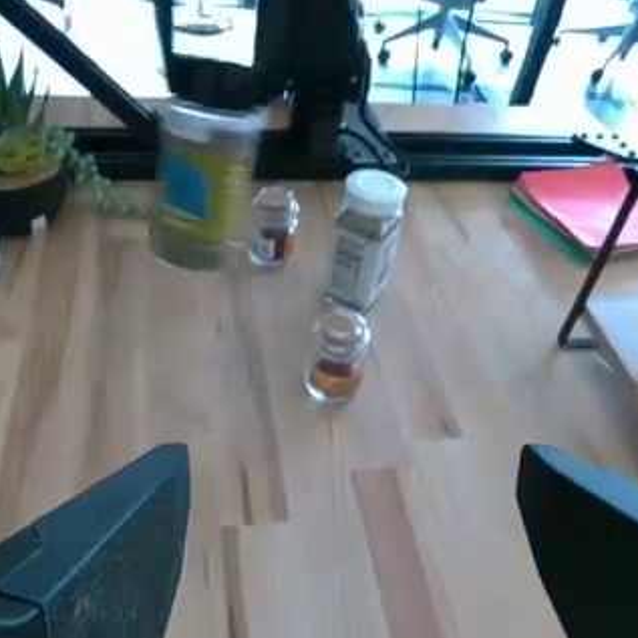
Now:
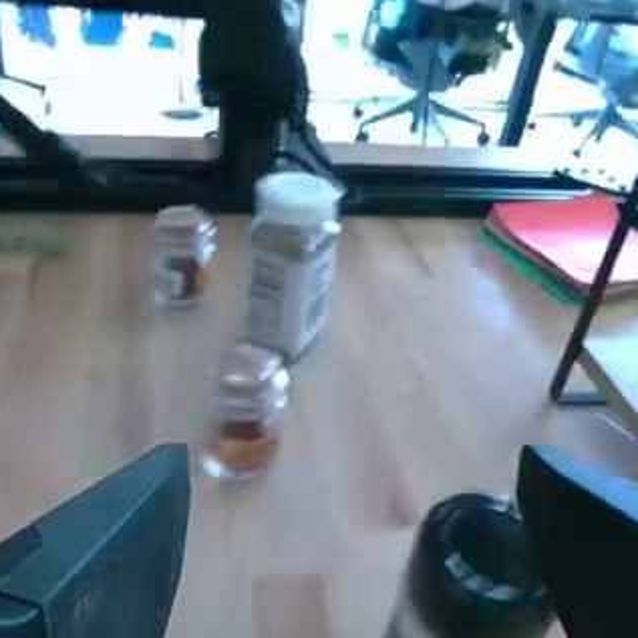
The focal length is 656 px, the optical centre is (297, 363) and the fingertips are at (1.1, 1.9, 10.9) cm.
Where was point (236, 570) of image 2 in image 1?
[338, 466]
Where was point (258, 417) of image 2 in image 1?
[349, 361]
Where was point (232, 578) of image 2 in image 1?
[335, 472]
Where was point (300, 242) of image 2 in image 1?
[377, 227]
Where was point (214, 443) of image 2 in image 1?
[316, 378]
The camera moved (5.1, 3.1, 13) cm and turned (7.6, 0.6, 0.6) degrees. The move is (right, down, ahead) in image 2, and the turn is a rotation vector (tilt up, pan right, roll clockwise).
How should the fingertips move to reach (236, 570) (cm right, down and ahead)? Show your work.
Same point in image 1: (338, 466)
Lens distortion: small
With the camera's turn undone = (338, 466) rotated by (-7.6, -0.6, -0.6) degrees = (334, 557)
Disparity in x = 334 − 236 = 98 px
Pixels from centre = 334 − 297 = 37 px
Depth = (focal length × move right − pixels from centre × move ahead) / disparity = (656 × 5.1 − 37 × 13) / 98 = (3345.6 − 481) / 98 = 2864.6 / 98 = 29.2 cm
Right of the camera = (x − centre x) × depth / focal length = (236 − 297) × 29.2 / 656 = -2.7 cm
Down from the camera = (y − centre y) × depth / focal length = (570 − 363) × 29.2 / 656 = 9.2 cm
Offset = (right, down, depth) − fingertips = (-2.7, 9.2, 29.2) − (1.1, 1.9, 10.9) = (-3.8, 7.3, 18.3) cm
Between the fingers? no
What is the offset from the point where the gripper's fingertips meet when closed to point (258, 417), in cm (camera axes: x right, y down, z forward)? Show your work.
Same point in image 1: (349, 361)
Lens distortion: small
With the camera's turn undone = (349, 361) rotated by (-7.6, -0.6, -0.6) degrees = (343, 448)
Disparity in x = 343 − 258 = 85 px
Pixels from centre = 343 − 297 = 46 px
Depth = (focal length × move right − pixels from centre × move ahead) / disparity = (656 × 5.1 − 46 × 13) / 85 = (3345.6 − 598) / 85 = 2747.6 / 85 = 32.3 cm
Right of the camera = (x − centre x) × depth / focal length = (258 − 297) × 32.3 / 656 = -1.9 cm
Down from the camera = (y − centre y) × depth / focal length = (417 − 363) × 32.3 / 656 = 2.7 cm
Offset = (right, down, depth) − fingertips = (-1.9, 2.7, 32.3) − (1.1, 1.9, 10.9) = (-3.0, 0.8, 21.4) cm
Between the fingers? no
